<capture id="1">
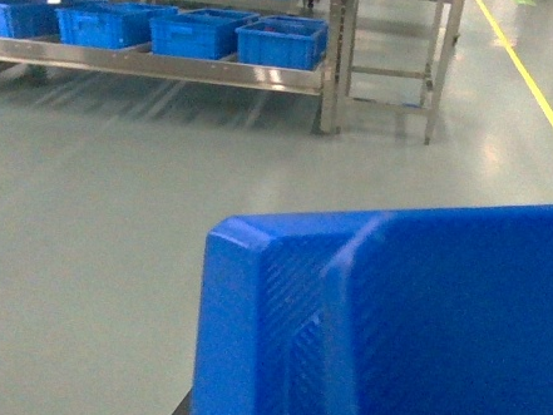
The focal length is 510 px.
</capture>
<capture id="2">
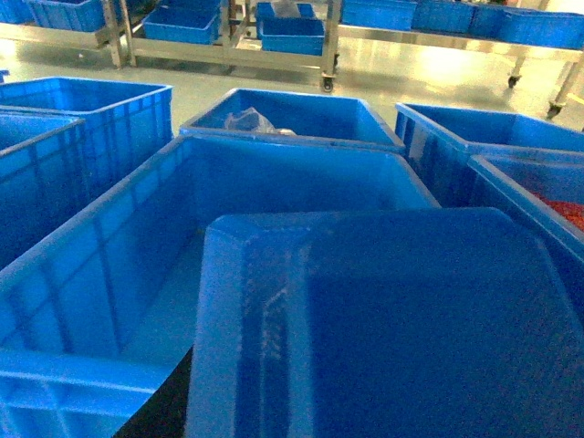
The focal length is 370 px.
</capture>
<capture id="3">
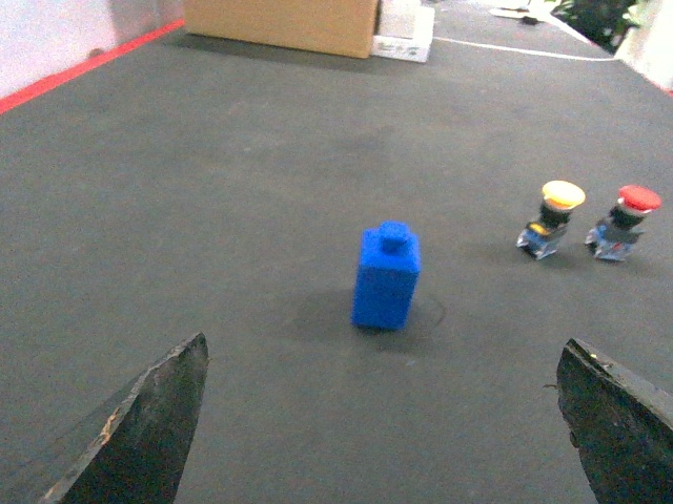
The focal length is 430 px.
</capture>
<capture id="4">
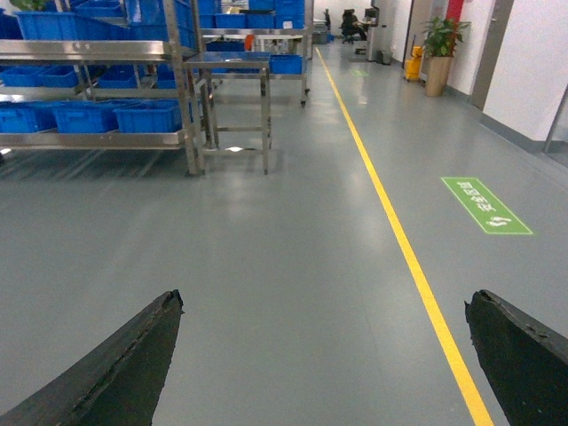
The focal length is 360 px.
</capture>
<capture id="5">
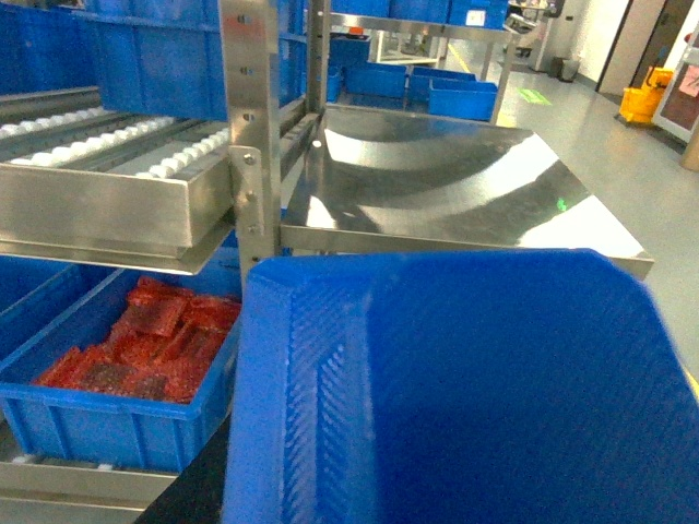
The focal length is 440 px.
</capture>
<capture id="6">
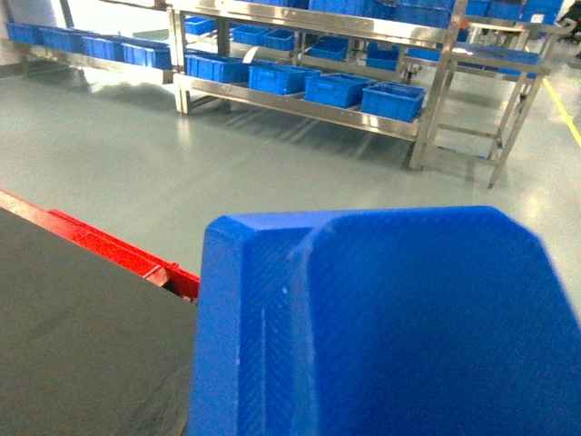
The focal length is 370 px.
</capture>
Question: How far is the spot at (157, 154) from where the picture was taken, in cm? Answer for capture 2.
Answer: About 44.1 cm.

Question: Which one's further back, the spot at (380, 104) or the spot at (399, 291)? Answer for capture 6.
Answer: The spot at (380, 104).

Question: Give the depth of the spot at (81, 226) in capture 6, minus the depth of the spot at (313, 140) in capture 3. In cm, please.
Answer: -13.0 cm.

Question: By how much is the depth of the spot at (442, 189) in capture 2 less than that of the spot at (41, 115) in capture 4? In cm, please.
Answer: 174.1 cm.

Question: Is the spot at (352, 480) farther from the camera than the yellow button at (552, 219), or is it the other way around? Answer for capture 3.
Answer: The yellow button at (552, 219).

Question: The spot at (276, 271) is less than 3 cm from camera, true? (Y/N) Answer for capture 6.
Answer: N.

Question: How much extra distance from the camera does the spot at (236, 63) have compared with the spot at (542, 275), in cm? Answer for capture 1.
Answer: About 228.4 cm.

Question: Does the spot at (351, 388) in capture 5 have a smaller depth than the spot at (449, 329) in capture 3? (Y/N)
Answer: Y.

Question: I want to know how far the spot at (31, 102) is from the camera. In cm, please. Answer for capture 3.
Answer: About 66.0 cm.

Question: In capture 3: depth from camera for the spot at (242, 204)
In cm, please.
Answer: About 49.8 cm.

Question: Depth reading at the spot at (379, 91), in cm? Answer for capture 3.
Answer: About 86.3 cm.

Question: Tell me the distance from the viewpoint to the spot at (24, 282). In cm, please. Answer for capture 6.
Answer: About 41.8 cm.

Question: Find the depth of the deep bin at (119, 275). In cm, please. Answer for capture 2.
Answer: About 34.2 cm.

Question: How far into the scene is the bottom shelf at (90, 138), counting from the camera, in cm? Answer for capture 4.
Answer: About 231.0 cm.

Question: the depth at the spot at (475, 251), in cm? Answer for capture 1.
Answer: About 6.1 cm.

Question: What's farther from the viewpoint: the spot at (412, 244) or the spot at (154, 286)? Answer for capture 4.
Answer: The spot at (412, 244).

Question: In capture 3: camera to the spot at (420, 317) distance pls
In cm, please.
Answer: About 38.2 cm.

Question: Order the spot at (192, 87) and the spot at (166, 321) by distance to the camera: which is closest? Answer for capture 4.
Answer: The spot at (166, 321).

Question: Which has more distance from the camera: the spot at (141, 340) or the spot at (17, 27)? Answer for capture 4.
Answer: The spot at (17, 27).

